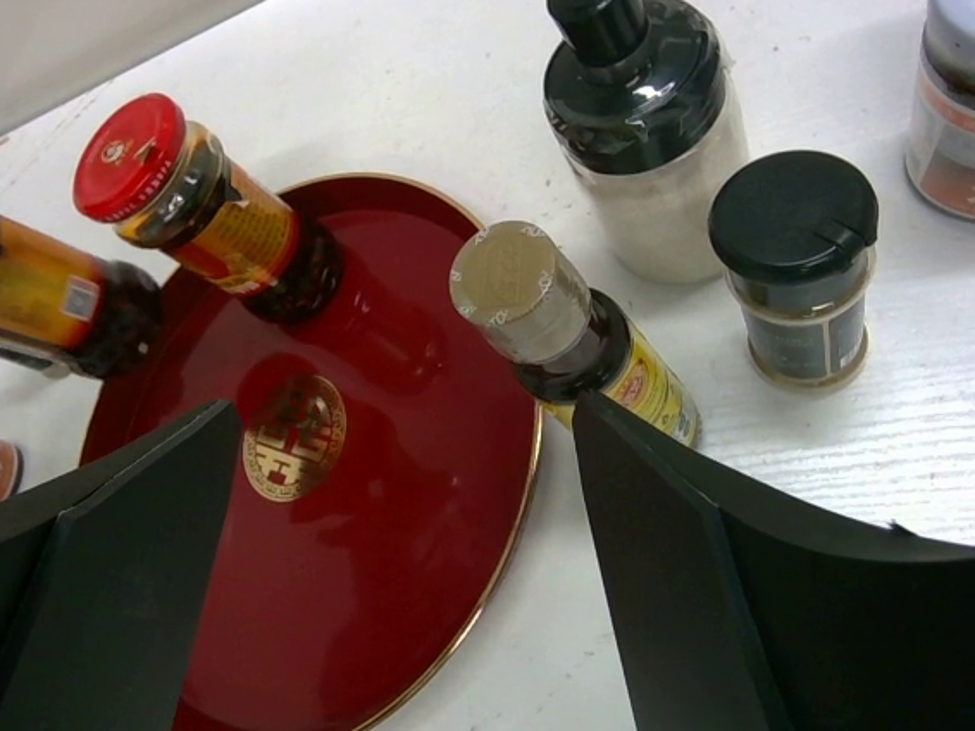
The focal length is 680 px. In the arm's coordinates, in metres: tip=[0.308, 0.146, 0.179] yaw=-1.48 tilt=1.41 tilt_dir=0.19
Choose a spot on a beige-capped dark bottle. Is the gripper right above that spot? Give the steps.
Beige-capped dark bottle: at (564, 333)
Spot straight below the gripper: (617, 538)
Gap right in the image ≈ 0.029 m, ignoring height (the point only appears left of the landing spot because of the viewpoint)
Gap up in the image ≈ 0.023 m
Image right, in the arm's axes = (cos(yaw), sin(yaw)) = (cos(-1.48), sin(-1.48)) = (0.091, -0.996)
Image up, in the arm's axes = (-sin(yaw), cos(yaw)) = (0.996, 0.091)
Move = gap right · image right + gap up · image up = 0.029 · (0.091, -0.996) + 0.023 · (0.996, 0.091) = (0.026, -0.027) m
New position = tip + move = (0.308, 0.146) + (0.026, -0.027) = (0.334, 0.119) m
Distance to move = √(0.026² + (-0.027)²) = 0.037 m
Lined up (within 0.02 m)? 0.037 ≥ 0.02, so no
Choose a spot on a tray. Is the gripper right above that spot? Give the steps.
Tray: at (383, 485)
Spot straight below the gripper: (617, 538)
Gap right in the image ≈ -0.109 m
Gap up in the image ≈ 0.036 m
Image right, in the arm's axes = (cos(yaw), sin(yaw)) = (cos(-1.48), sin(-1.48)) = (0.091, -0.996)
Image up, in the arm's axes = (-sin(yaw), cos(yaw)) = (0.996, 0.091)
Move = gap right · image right + gap up · image up = -0.109 · (0.091, -0.996) + 0.036 · (0.996, 0.091) = (0.026, 0.112) m
New position = tip + move = (0.308, 0.146) + (0.026, 0.112) = (0.334, 0.258) m
Distance to move = √(0.026² + 0.112²) = 0.115 m
Lined up (within 0.02 m)? 0.115 ≥ 0.02, so no
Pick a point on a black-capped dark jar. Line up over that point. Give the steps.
Black-capped dark jar: at (796, 214)
Spot straight below the gripper: (617, 538)
Gap right in the image ≈ 0.087 m
Gap up in the image ≈ 0.056 m
Image right, in the arm's axes = (cos(yaw), sin(yaw)) = (cos(-1.48), sin(-1.48)) = (0.091, -0.996)
Image up, in the arm's axes = (-sin(yaw), cos(yaw)) = (0.996, 0.091)
Move = gap right · image right + gap up · image up = 0.087 · (0.091, -0.996) + 0.056 · (0.996, 0.091) = (0.064, -0.082) m
New position = tip + move = (0.308, 0.146) + (0.064, -0.082) = (0.372, 0.064) m
Distance to move = √(0.064² + (-0.082)²) = 0.104 m
Lined up already (within 0.02 m)? 0.104 ≥ 0.02, so no
